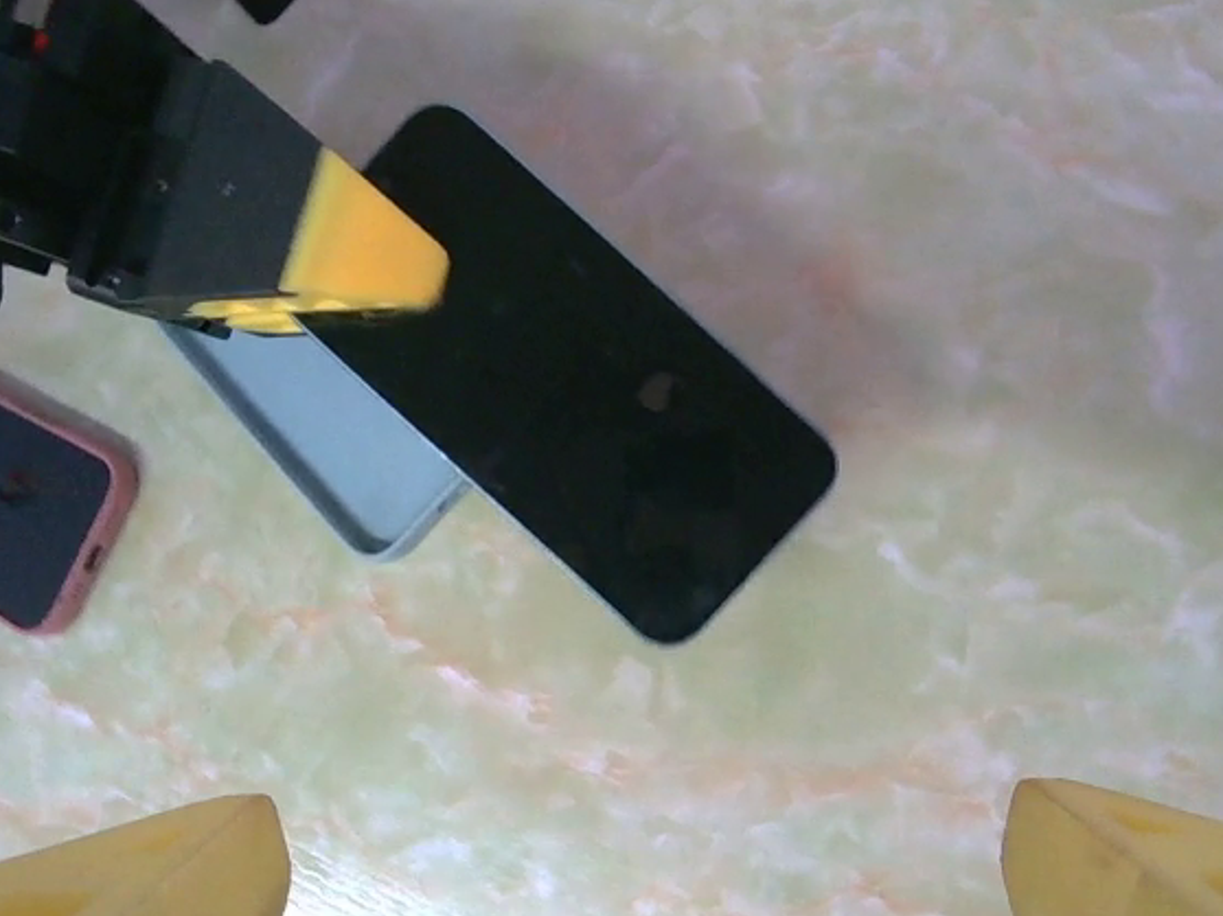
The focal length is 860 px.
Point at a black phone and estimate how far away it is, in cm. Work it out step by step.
Pixel: (577, 452)
Edges: (465, 472), (642, 277)
Span in pixels = sqrt((642 - 465)**2 + (472 - 277)**2) = 263 px
True span ~ 6.7 cm
Distance = focal length * true span / span in pixels = 860 * 6.7 / 263 = 21.9 cm
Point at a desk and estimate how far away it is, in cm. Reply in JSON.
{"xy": [1018, 296], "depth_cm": 25.8}
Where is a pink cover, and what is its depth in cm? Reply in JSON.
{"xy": [9, 496], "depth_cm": 32.4}
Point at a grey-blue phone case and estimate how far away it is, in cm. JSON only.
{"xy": [349, 463], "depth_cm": 30.0}
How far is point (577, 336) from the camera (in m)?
0.218
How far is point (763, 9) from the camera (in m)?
0.295
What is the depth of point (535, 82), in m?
0.312
